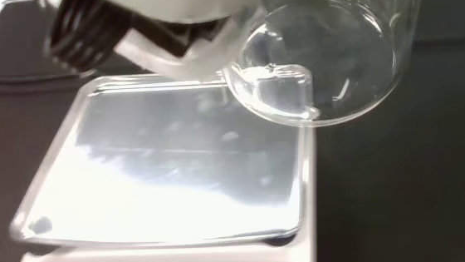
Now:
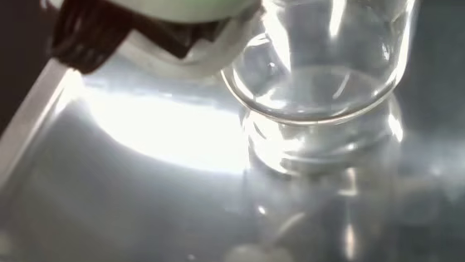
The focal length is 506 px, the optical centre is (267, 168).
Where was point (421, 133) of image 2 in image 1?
[254, 153]
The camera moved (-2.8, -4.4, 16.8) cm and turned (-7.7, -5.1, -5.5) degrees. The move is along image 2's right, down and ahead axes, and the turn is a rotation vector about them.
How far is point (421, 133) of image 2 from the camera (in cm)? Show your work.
Match in image 1: (254, 153)
Lens distortion: small
With the camera's turn undone = (254, 153) rotated by (7.7, 5.1, 5.5) degrees = (304, 85)
Shift in x = 304 - 421 = -117 px
Pixels from centre = 304 - 267 = 37 px
Depth = (focal length * move right - pixels from centre * move ahead) / shift = (506 * (-2.8) - 37 * 16.8) / (-117) = (-1416.8 - 621.6) / (-117) = -2038.4 / (-117) = 17.4 cm
